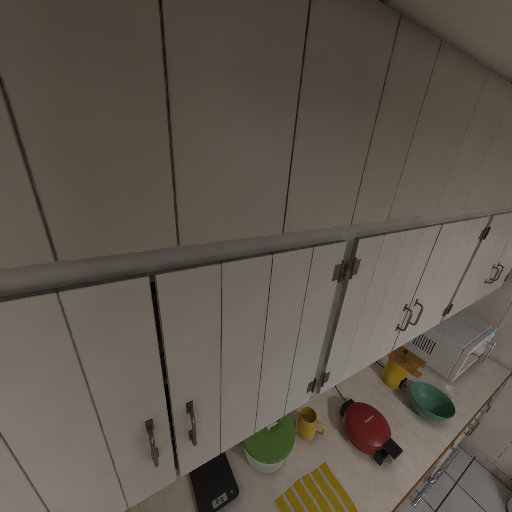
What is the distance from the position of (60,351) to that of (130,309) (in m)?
0.100

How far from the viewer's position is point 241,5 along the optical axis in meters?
0.267

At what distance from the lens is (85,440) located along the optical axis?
39.2 cm

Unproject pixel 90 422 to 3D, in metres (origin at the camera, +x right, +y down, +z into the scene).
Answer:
(-0.275, 0.276, 0.384)

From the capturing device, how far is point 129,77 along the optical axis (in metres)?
0.243

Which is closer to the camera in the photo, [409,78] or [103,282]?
[103,282]

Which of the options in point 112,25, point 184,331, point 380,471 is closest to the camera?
point 112,25

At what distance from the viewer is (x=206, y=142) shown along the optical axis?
0.304 m

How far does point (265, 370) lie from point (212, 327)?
233 millimetres

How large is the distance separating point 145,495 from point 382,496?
1058 mm

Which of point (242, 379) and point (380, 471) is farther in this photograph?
point (380, 471)

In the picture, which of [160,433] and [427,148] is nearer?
[160,433]

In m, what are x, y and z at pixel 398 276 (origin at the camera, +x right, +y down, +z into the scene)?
(0.465, 0.067, 0.754)

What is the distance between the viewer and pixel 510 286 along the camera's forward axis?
1.627 metres

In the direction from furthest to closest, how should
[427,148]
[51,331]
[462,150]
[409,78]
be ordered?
[462,150] → [427,148] → [409,78] → [51,331]

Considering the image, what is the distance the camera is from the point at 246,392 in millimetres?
574

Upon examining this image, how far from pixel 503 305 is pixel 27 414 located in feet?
8.231

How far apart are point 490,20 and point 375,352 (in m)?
0.935

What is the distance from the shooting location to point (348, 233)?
566mm

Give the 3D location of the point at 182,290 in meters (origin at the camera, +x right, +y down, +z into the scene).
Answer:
(-0.119, 0.056, 0.376)

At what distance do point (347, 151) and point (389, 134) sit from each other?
0.396ft

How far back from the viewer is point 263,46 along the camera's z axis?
0.295 metres

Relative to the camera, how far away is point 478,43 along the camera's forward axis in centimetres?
45.2
